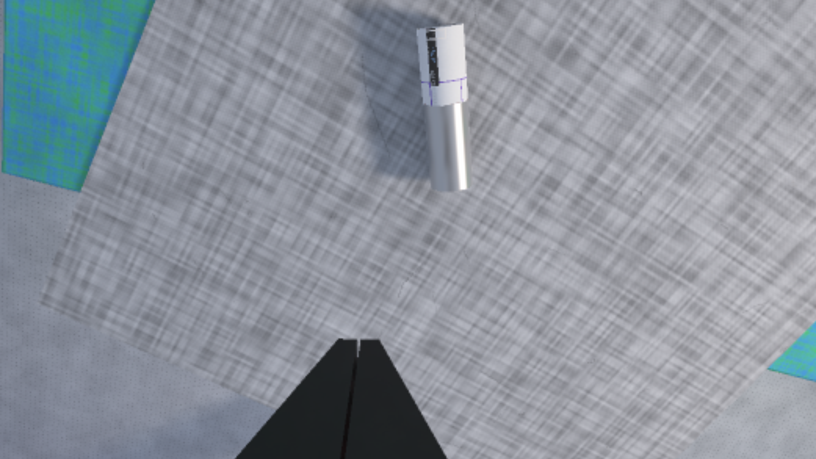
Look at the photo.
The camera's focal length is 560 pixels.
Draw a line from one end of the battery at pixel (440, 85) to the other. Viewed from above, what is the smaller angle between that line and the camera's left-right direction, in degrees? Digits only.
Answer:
84
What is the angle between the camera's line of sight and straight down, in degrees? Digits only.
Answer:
21
